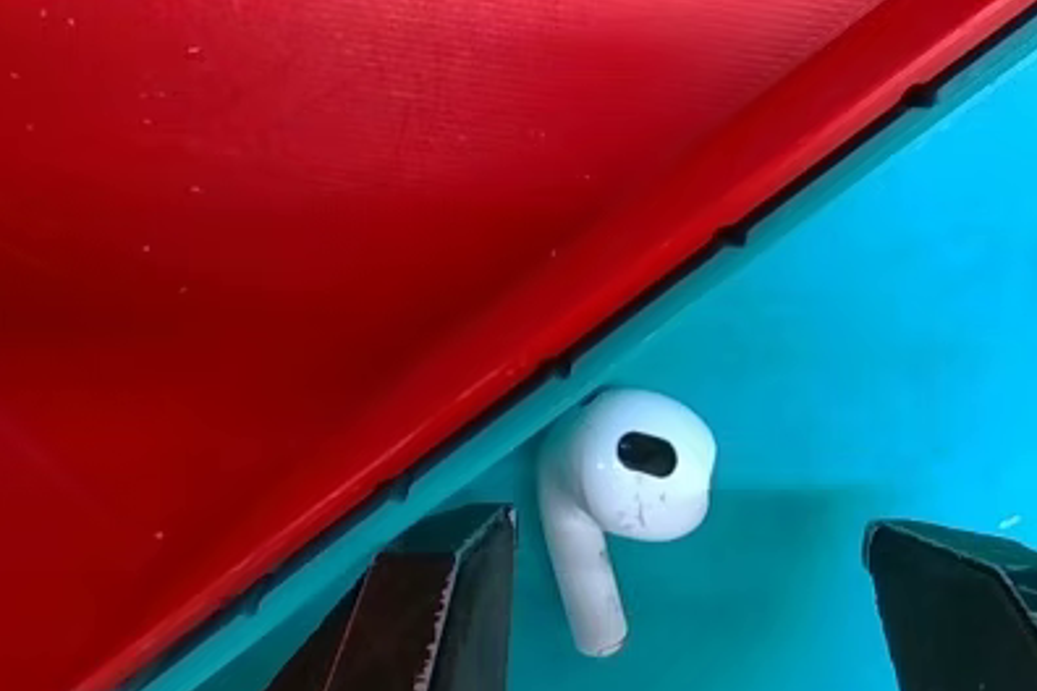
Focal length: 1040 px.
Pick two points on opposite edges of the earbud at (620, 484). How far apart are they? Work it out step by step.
Real size ≈ 2.3 cm
Edge pixels: (557, 585), (674, 402)
Size in the image = √((674 - 557)² + (585 - 402)²) = 217 px
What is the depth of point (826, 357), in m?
0.105
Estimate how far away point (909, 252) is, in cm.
10.3
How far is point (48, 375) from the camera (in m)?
0.104
